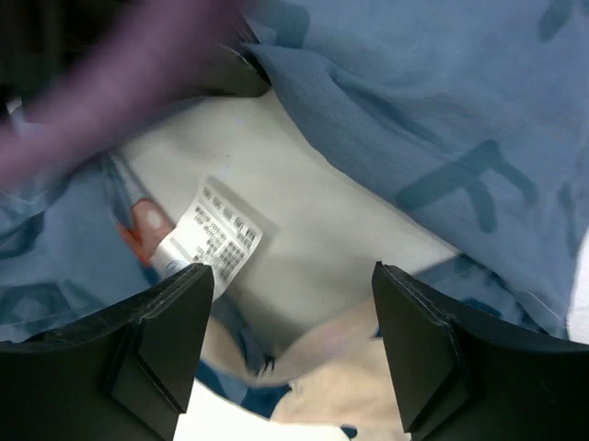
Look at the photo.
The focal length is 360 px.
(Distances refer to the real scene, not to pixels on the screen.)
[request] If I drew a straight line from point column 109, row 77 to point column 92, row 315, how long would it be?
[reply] Around 0.067m.
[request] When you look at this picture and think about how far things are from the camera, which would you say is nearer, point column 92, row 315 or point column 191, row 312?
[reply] Point column 92, row 315 is closest.
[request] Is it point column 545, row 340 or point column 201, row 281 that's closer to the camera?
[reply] Point column 545, row 340 is nearer.
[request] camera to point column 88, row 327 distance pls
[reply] The depth is 0.075m.
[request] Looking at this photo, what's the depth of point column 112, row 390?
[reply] I'd say 0.066m.
